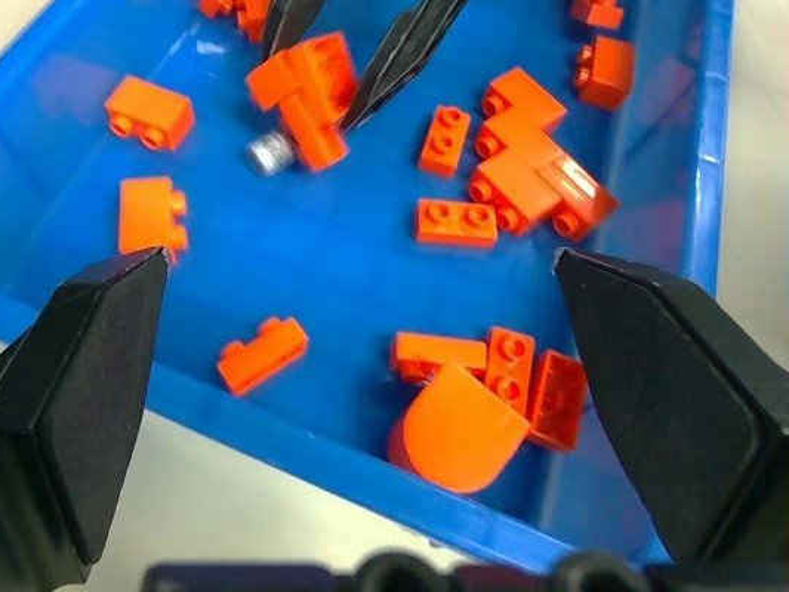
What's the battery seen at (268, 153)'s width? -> Around 1.9 centimetres, I'd say.
